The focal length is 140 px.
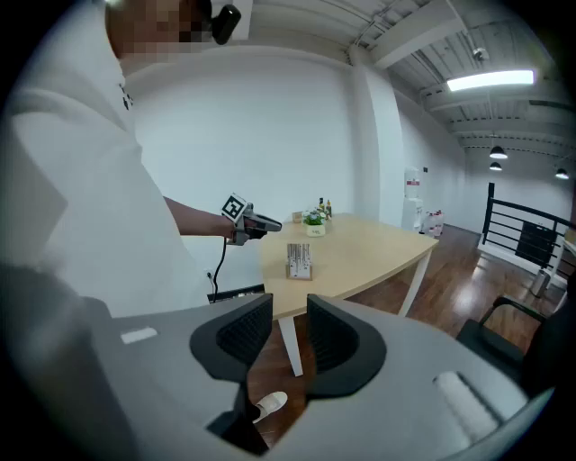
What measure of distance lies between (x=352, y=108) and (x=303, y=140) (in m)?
0.80

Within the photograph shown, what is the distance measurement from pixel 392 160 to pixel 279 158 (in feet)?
4.22

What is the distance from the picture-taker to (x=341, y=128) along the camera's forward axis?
4.036 feet

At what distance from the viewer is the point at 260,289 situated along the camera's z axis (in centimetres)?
137.0

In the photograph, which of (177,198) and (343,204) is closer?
(177,198)

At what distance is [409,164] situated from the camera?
165.3 centimetres

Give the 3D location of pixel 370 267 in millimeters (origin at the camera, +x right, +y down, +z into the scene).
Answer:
(332, 160, 500)

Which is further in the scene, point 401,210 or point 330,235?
point 401,210

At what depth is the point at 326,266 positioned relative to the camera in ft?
1.83

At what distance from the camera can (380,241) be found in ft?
2.30

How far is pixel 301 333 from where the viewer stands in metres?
0.89

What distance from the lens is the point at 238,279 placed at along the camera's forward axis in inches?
50.45

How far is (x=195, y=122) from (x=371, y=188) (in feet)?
6.12

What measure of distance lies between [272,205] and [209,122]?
94.0 cm

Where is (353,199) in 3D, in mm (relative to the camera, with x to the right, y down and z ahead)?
(750, -346, 1496)

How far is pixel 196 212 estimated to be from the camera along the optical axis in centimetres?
36.0

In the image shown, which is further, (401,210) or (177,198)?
(401,210)
